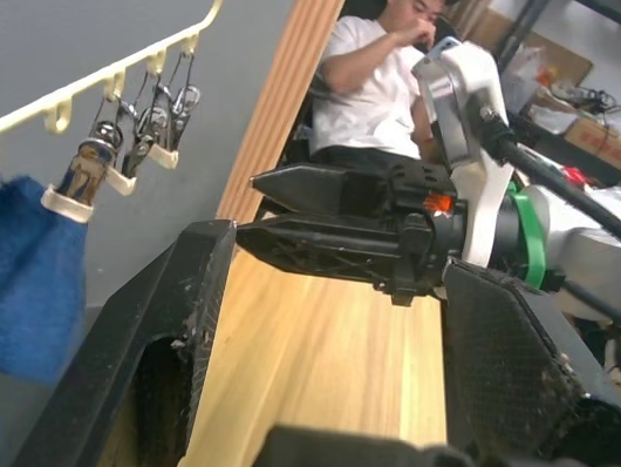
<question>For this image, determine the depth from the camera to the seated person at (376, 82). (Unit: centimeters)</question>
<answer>From the viewpoint of this photo, the seated person at (376, 82) is 122.2 cm away.</answer>
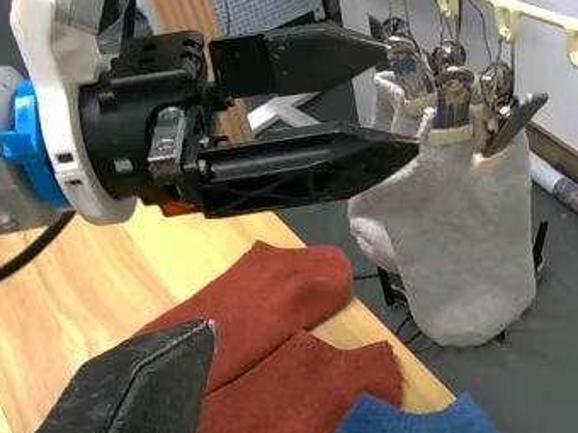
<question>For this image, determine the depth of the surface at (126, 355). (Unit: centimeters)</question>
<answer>From the viewpoint of this photo, the surface at (126, 355) is 8.5 cm away.</answer>
